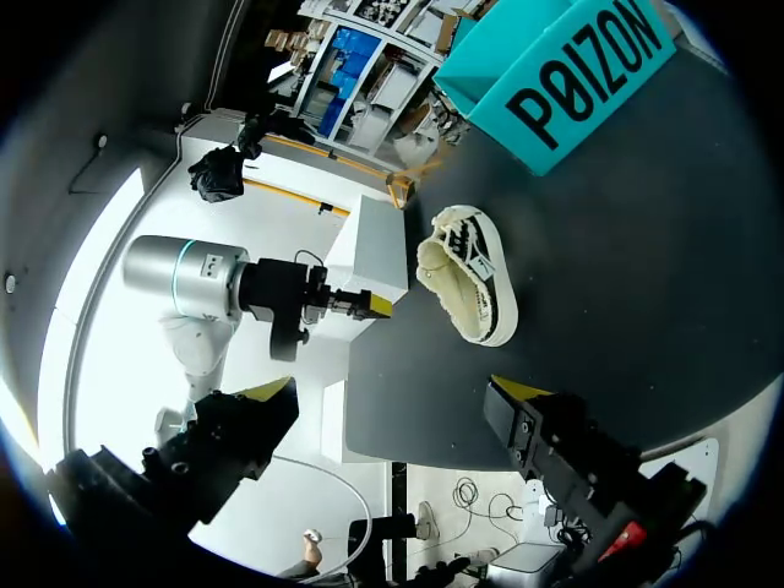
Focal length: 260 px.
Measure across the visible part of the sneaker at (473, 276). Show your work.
Real size ≈ 12.0 cm
Endpoints: (427, 288), (506, 268)
Size in the image = sqrt((506 - 427)^2 + (288 - 268)^2) = 81 px
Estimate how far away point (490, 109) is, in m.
0.236
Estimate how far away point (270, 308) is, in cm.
26.1
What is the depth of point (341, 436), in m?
1.109
